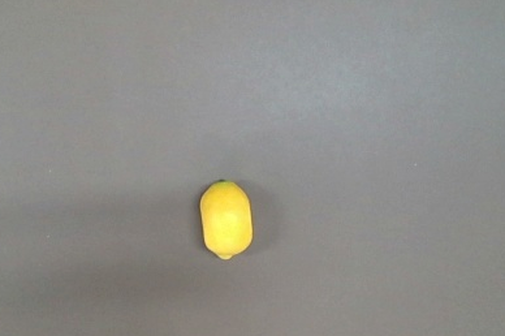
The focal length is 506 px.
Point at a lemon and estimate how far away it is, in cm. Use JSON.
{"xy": [225, 220], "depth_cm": 55.2}
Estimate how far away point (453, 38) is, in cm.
56.9
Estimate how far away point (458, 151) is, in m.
0.59
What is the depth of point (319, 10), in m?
0.57
